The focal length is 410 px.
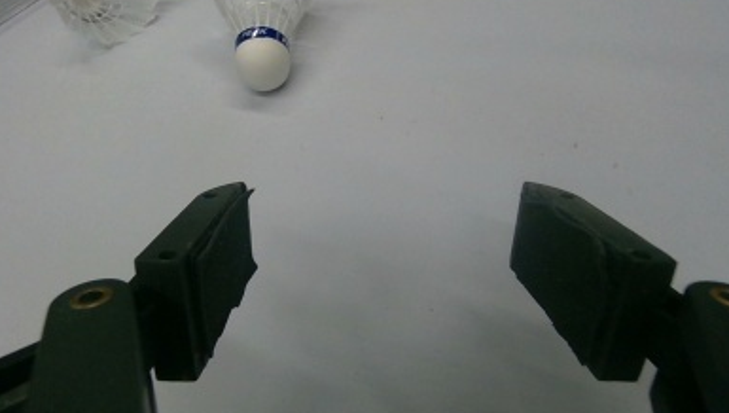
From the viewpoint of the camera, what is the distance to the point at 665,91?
0.159m

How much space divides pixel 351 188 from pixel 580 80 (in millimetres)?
104

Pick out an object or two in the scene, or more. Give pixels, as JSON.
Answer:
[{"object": "blue band", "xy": [264, 29]}]

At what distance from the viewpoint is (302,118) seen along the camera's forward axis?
0.182 metres

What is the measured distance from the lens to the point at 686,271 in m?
0.118

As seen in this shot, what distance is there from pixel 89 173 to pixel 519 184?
0.607ft

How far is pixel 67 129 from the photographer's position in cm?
21.0

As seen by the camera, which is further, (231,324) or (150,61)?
(150,61)

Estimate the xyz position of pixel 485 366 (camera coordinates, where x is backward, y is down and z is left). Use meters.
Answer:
(-0.110, 0.042, -0.032)

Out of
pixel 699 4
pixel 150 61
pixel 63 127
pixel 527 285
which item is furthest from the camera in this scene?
pixel 150 61

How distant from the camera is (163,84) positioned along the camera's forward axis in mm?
220

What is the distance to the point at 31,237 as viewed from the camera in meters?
0.164

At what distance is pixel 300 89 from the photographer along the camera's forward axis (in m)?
0.196

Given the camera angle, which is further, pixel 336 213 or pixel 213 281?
pixel 336 213

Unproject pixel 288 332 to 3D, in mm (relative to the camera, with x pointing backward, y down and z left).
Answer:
(-123, 38, 23)

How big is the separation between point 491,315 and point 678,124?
0.334 ft

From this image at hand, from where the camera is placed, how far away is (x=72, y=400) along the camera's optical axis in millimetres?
47

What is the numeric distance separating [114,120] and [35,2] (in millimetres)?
234
